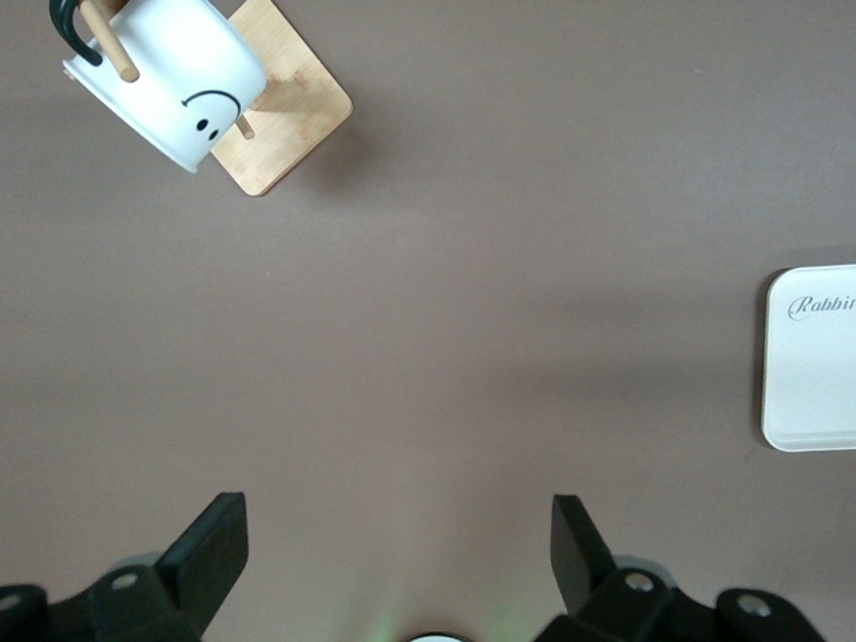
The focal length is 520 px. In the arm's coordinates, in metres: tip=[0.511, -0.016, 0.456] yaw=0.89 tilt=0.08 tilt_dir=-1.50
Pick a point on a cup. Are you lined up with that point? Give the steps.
Cup: pixel (201, 72)
Spot straight below the gripper: (445, 324)
Gap right in the picture ≈ -0.138 m
Gap up in the picture ≈ 0.199 m
Picture right, in the arm's axes = (cos(yaw), sin(yaw)) = (cos(0.89), sin(0.89)) = (0.629, 0.777)
Picture up, in the arm's axes = (-sin(yaw), cos(yaw)) = (-0.777, 0.629)
Move = gap right * picture right + gap up * picture up = -0.138 * (0.629, 0.777) + 0.199 * (-0.777, 0.629) = (-0.241, 0.018) m
New position = tip + move = (0.511, -0.016) + (-0.241, 0.018) = (0.270, 0.002) m
Distance to move = sqrt((-0.241)^2 + 0.018^2) = 0.242 m
Lined up (within 0.02 m)? 0.242 >= 0.02, so no
